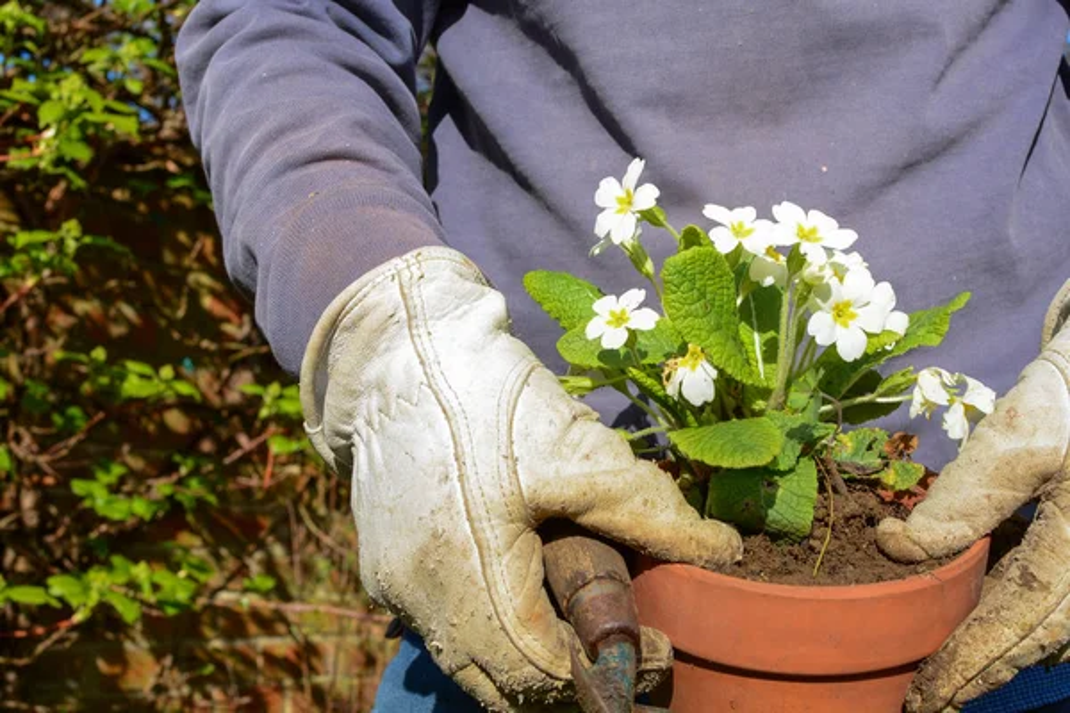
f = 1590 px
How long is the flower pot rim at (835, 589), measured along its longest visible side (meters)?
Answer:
around 0.167 meters
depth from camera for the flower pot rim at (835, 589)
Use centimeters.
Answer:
around 76.5 centimeters
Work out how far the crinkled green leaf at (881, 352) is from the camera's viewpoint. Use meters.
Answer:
around 0.854 meters
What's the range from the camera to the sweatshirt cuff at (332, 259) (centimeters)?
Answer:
around 84.5 centimeters
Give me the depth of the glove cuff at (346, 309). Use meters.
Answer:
around 0.826 meters
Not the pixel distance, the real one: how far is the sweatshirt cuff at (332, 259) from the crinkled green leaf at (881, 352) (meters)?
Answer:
around 0.297 meters
